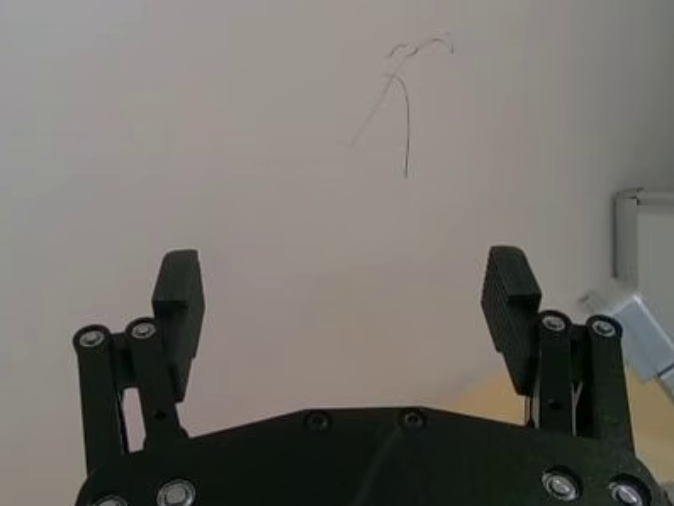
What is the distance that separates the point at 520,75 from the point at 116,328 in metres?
0.558

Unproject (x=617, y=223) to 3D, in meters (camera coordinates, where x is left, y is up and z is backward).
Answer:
(-0.401, 0.043, -0.955)

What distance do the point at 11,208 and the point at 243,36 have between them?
23.8 centimetres

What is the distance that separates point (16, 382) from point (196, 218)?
184 mm

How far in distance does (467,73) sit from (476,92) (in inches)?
0.98

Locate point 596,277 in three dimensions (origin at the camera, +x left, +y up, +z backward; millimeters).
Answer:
(-371, -35, -958)

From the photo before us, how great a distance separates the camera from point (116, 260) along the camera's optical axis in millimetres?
527

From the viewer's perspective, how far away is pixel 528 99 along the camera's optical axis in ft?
2.698

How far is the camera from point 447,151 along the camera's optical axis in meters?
0.745

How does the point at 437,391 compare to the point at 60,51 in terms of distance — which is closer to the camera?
the point at 60,51

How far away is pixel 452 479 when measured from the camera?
0.348 feet

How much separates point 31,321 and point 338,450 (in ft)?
1.453

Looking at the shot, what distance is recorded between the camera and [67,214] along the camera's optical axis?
500 millimetres

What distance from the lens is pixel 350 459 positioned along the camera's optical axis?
0.110 m

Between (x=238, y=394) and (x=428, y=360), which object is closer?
(x=238, y=394)

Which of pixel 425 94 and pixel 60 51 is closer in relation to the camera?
pixel 60 51

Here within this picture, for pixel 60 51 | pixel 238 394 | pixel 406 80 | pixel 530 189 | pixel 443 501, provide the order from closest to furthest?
pixel 443 501 → pixel 60 51 → pixel 238 394 → pixel 406 80 → pixel 530 189

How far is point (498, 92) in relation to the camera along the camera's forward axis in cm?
78.7

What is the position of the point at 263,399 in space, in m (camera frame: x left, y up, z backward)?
(0.067, -0.135, -0.628)

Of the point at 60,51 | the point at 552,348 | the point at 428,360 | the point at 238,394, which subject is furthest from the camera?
the point at 428,360

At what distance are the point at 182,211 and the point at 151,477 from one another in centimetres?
46.5

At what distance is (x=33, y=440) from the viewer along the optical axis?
50.5 centimetres

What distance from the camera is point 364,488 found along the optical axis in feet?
0.345
